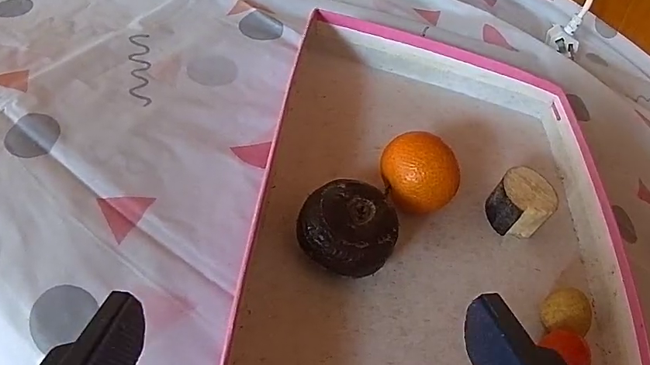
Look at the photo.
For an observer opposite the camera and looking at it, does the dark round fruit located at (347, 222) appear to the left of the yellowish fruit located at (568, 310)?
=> No.
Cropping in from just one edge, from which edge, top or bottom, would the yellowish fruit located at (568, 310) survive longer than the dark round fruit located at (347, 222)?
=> Top.
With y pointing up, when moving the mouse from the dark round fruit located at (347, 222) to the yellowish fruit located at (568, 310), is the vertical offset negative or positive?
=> Negative.
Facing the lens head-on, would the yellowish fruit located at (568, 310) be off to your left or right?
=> Left.
